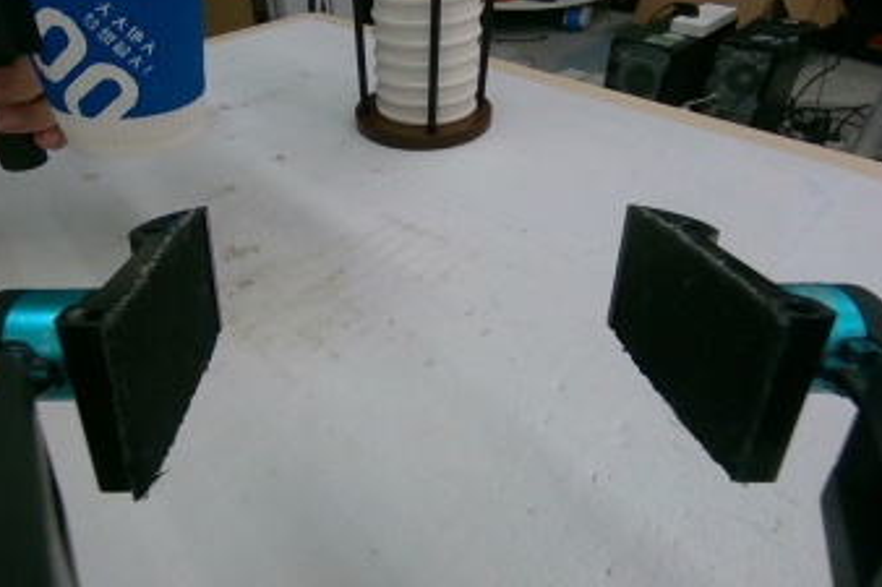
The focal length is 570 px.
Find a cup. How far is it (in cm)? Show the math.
Pixel: (118, 58)
Edge pixels: (35, 58), (202, 58)
Size in the image = 202 - 35 = 167 px
True size ≈ 5.7 cm
Distance from the camera = focal length * true size / size in the image = 570 * 5.7 / 167 = 19.5 cm
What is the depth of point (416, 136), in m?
0.408
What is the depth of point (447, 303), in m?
0.281
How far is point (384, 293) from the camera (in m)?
0.290
